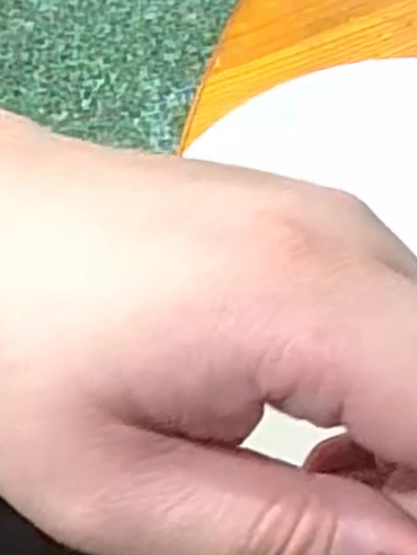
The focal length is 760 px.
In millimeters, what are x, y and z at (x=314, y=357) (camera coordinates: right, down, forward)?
(16, 12, 117)

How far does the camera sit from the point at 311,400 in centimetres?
12.1

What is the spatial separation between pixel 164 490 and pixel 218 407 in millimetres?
20

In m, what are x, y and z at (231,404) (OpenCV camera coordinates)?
(0.004, 0.020, 0.125)

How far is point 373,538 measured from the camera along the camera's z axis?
0.451ft

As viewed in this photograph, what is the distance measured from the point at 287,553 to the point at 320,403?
3.2 centimetres

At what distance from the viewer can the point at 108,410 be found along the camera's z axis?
0.130 metres

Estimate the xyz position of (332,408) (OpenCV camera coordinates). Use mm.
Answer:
(20, 21, 121)

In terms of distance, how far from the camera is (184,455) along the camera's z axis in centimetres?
13.7

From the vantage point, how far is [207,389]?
0.124 meters

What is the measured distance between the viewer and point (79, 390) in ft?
0.428

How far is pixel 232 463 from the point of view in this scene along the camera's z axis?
0.139 meters

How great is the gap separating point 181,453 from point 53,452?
0.022 m

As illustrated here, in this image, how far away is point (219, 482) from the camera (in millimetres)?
137

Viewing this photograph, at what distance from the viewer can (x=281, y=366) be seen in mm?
119

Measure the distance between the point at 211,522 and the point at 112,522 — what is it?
0.056 ft
